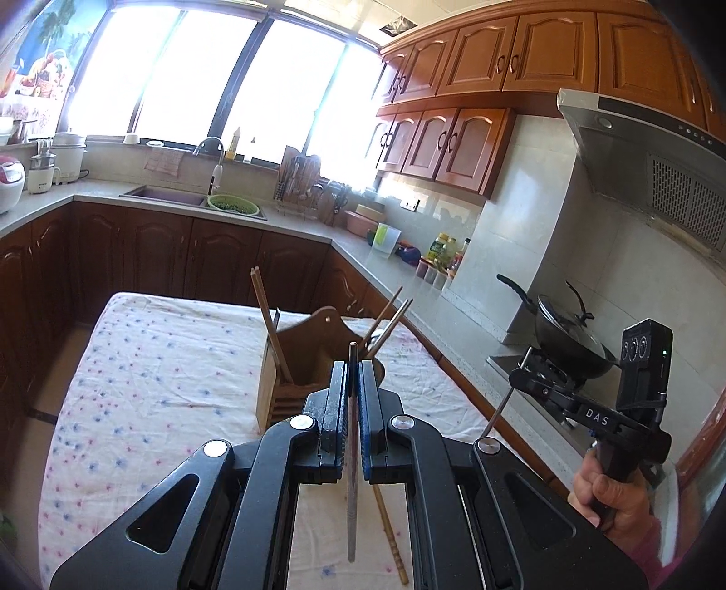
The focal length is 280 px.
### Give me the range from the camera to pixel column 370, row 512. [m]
Roughly 0.28 metres.

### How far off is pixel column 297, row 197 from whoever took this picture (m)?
Roughly 1.62 metres.

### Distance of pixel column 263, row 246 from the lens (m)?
Roughly 1.33 metres.

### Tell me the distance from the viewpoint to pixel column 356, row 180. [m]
Roughly 2.03 metres.

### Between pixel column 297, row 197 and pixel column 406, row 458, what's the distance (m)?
Roughly 1.72 metres.

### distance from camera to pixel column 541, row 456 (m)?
Roughly 0.40 metres.

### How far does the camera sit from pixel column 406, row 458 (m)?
Roughly 0.07 metres.

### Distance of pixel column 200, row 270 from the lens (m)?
Roughly 1.25 metres.

